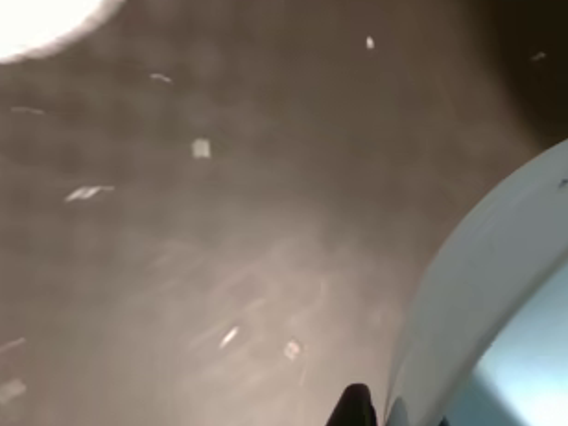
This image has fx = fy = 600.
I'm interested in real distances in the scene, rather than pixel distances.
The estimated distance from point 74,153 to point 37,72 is 1.2 inches.
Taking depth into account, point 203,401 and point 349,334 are 2.6 inches apart.
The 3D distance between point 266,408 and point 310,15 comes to 5.8 inches.
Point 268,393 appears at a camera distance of 9.3 inches.
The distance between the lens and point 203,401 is 9.6 inches.
